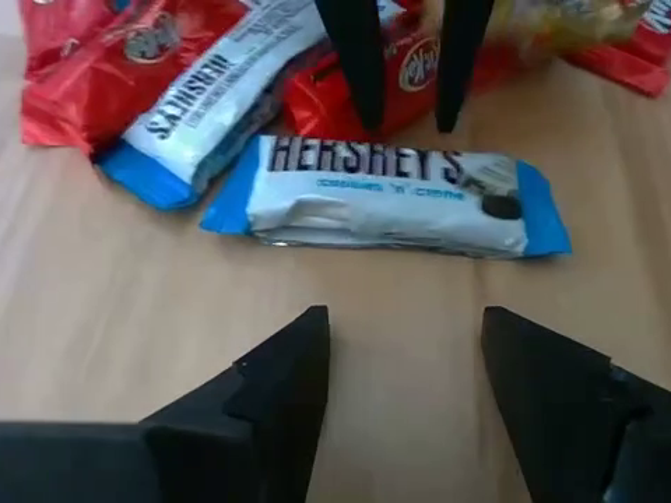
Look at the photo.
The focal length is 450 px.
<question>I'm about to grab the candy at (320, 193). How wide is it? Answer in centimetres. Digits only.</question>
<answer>2.6</answer>
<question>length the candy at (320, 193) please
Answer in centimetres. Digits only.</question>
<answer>8.7</answer>
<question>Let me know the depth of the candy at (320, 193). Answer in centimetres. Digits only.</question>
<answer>11.1</answer>
